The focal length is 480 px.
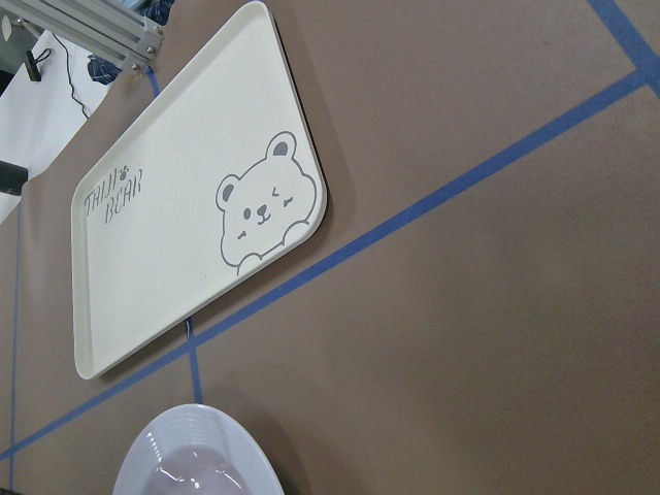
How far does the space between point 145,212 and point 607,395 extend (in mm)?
461

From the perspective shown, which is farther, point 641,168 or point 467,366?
point 467,366

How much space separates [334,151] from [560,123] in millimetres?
163

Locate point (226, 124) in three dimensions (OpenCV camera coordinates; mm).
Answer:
(-102, -118, 463)

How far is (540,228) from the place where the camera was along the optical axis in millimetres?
263

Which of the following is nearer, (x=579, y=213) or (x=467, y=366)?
(x=579, y=213)

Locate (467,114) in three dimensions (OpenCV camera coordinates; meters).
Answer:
(0.087, -0.084, 0.305)

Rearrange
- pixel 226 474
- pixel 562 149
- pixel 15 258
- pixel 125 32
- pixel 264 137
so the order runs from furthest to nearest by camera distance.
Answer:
pixel 15 258, pixel 125 32, pixel 264 137, pixel 226 474, pixel 562 149

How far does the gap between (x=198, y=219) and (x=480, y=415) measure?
312 millimetres

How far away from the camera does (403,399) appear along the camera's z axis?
29.4cm

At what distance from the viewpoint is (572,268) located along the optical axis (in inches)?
9.81

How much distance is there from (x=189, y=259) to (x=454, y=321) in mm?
272

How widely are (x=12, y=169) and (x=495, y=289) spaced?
117.5 cm

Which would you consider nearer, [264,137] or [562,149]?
[562,149]

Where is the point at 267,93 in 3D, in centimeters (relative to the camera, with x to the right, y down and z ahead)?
(-5.8, -13.9, 43.2)

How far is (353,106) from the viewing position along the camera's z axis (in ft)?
1.203

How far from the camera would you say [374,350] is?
0.314 meters

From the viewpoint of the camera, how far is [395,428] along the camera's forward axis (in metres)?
0.294

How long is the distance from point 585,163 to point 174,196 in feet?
1.256

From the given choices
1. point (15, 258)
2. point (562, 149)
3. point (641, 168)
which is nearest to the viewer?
point (641, 168)

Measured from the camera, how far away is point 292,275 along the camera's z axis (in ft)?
1.220

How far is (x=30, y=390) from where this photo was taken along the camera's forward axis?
0.626 metres

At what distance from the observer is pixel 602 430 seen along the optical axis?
0.746 ft
